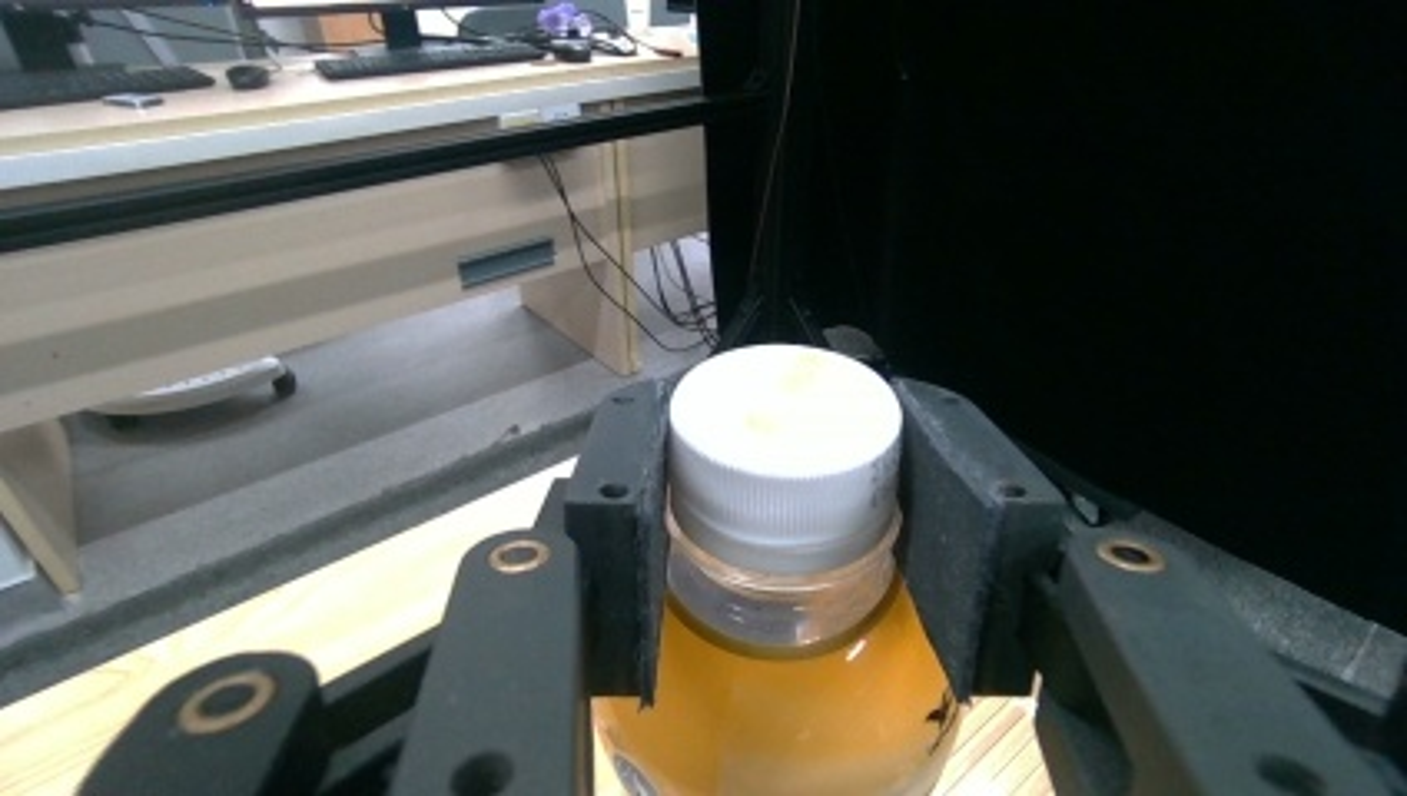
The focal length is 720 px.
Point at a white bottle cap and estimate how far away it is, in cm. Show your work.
Position in the image: (784, 412)
Edge pixels: (668, 451), (896, 466)
Size in pixels = sqrt((896 - 668)^2 + (466 - 451)^2) = 228 px
Real size: about 2.6 cm
Depth = focal length * real size / size in pixels = 720 * 2.6 / 228 = 8.2 cm
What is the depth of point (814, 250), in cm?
156.8
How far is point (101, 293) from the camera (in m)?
1.11
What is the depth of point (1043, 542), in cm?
7.0
